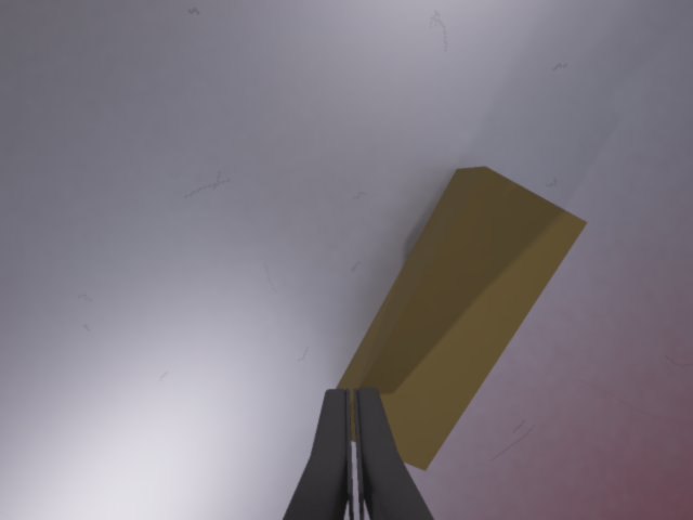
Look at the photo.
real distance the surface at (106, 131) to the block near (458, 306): 0.109 meters
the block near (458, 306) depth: 0.090 meters
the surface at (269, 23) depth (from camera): 0.092 meters
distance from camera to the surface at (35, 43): 0.091 meters
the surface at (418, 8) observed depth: 0.092 meters
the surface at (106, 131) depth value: 0.097 meters
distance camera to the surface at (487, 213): 0.084 meters
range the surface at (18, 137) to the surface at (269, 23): 0.078 meters
